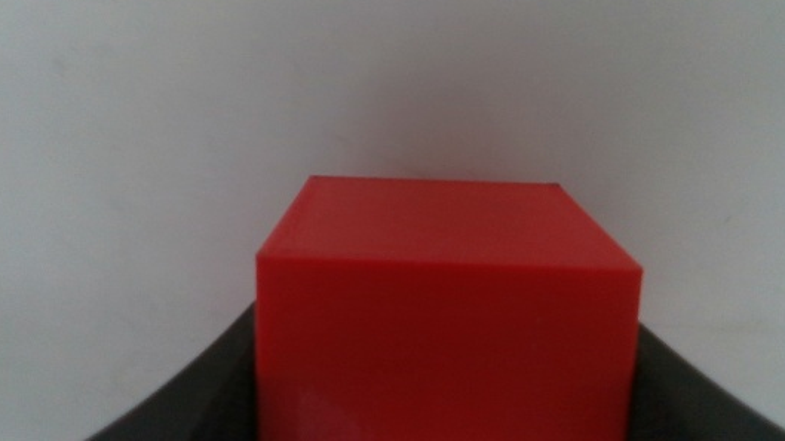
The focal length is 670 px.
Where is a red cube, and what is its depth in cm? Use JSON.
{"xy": [445, 306], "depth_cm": 9.1}
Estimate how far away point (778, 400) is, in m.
0.15
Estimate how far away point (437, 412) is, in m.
0.09
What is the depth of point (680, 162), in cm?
14.5
